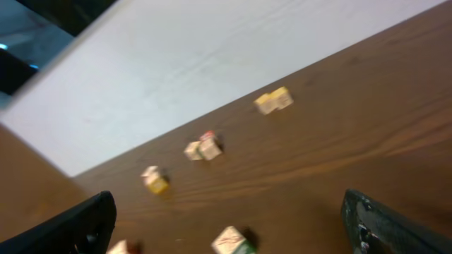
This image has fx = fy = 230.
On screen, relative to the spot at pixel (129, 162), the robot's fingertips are lower.
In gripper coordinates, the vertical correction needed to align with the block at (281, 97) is 6.7 cm down.
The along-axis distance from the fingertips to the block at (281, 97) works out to 36.8 cm.
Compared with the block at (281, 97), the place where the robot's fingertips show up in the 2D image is lower.
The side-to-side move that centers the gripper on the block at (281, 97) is 11.2 cm right.
